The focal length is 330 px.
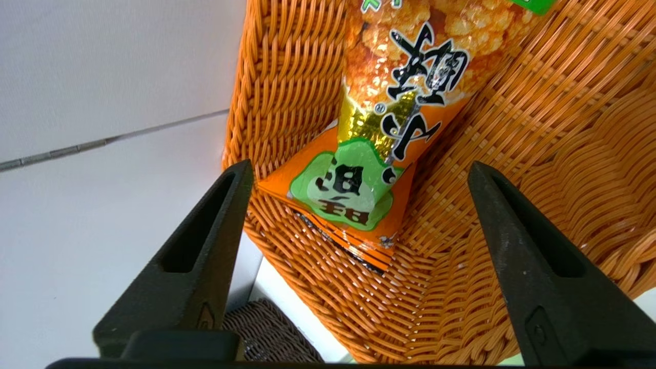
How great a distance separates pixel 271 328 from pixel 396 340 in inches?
10.63

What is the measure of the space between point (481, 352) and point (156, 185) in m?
0.211

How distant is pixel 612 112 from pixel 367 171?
11.6cm

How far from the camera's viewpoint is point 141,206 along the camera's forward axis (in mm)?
223

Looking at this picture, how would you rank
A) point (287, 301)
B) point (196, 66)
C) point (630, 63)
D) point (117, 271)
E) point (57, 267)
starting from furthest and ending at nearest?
point (287, 301) → point (117, 271) → point (57, 267) → point (196, 66) → point (630, 63)

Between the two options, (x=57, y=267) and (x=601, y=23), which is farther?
(x=57, y=267)

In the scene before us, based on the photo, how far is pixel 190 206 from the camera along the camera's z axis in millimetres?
264

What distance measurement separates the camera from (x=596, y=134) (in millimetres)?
150

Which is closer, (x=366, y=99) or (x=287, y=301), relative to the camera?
(x=366, y=99)

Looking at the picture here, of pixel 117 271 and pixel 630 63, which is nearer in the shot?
pixel 630 63

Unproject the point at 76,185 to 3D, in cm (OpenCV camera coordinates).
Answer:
(-13.6, -0.1, 17.6)

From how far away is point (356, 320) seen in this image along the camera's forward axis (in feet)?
0.746

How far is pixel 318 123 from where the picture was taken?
0.834 ft

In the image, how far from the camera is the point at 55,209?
177 millimetres

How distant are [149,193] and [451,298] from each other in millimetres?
203

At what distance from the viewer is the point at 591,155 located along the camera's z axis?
14.4 centimetres

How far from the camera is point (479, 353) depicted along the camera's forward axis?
0.489ft

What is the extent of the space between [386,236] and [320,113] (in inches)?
4.05

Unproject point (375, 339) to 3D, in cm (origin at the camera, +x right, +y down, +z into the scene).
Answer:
(3.0, 10.1, 21.9)

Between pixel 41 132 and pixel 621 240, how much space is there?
23.1 centimetres

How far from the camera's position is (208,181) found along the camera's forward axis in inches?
10.18

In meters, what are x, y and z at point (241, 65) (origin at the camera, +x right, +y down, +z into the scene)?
(-0.053, -0.072, 0.197)

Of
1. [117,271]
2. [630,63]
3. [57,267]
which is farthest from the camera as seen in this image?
[117,271]
